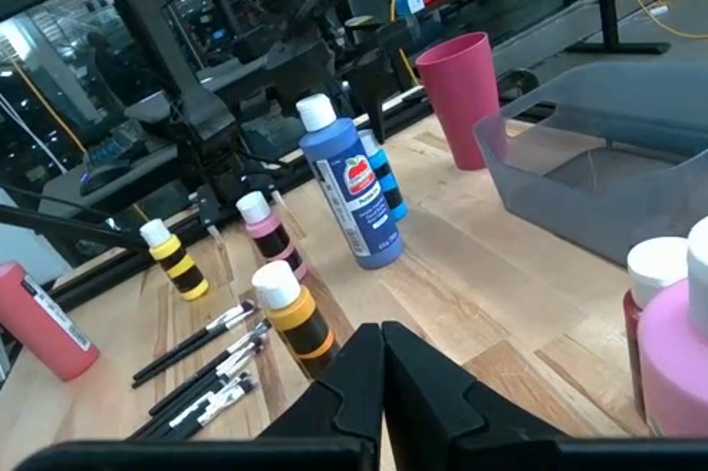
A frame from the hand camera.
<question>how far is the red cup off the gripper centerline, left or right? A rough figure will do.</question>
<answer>11 cm to the right</answer>
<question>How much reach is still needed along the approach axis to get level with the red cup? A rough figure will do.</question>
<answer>41 cm</answer>
